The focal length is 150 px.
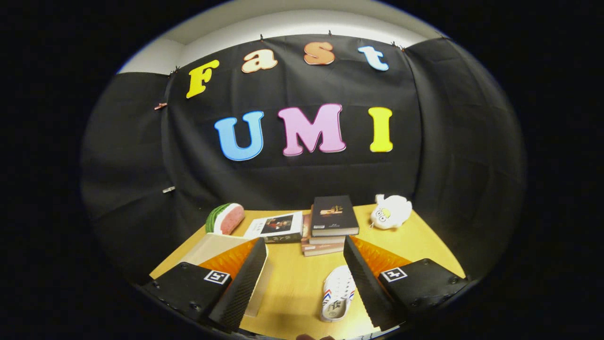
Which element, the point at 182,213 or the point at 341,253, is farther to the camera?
the point at 182,213

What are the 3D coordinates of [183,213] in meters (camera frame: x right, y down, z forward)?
(-0.972, 0.335, 0.907)

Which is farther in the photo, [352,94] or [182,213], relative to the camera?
[182,213]

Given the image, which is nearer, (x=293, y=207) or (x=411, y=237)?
(x=411, y=237)

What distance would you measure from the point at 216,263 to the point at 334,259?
0.506m

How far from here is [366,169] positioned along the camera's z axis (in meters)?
0.937

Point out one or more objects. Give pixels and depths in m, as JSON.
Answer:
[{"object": "white plush toy", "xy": [390, 211], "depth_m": 0.590}, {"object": "single book", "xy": [279, 227], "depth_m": 0.622}, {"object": "watermelon-slice toy", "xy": [225, 218], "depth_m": 0.653}, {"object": "wooden counter", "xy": [292, 283], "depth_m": 0.380}]

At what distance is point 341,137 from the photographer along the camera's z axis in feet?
2.877

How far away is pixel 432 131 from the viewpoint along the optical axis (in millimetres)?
752

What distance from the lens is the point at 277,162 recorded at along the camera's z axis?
3.070ft

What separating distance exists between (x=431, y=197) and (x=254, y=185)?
127.9cm

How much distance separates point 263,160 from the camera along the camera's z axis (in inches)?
36.76

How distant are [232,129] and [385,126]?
3.201 ft

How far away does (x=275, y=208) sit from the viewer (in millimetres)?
1032

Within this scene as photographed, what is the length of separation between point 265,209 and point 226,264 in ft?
3.242

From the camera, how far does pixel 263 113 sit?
2.750 ft

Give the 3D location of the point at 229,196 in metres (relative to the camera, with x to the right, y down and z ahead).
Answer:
(-0.544, 0.160, 0.985)

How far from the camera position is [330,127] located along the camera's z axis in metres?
0.860
